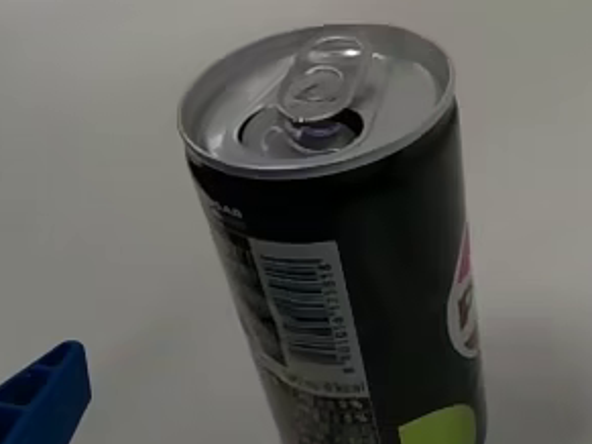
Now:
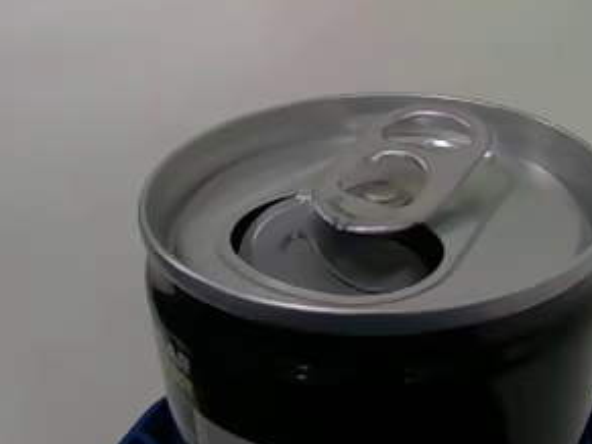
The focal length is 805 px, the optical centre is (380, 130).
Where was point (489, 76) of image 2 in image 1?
out of view
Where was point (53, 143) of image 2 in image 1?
[148, 62]
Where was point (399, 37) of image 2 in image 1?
out of view
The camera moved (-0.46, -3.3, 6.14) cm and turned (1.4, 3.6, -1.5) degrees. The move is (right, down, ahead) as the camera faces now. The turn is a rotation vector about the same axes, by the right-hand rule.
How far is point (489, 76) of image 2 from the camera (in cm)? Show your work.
Match in image 1: out of view, so can't triangulate
Estimated depth ~ 34.9 cm
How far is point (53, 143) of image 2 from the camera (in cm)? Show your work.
Match in image 1: (148, 62)
Lens distortion: small
Corrected for the turn = (148, 62) rotated by (-1.4, -3.6, 1.5) degrees = (94, 74)
Shift in y = 74 - 143 = -69 px
Pixels from centre = 74 - 130 = -56 px
Depth = (focal length * move down - pixels from centre * move ahead) / shift = (805 * (-3.3) - (-56) * 6.14) / (-69) = (-2656.5 - (-343.84)) / (-69) = -2312.66 / (-69) = 33.5 cm
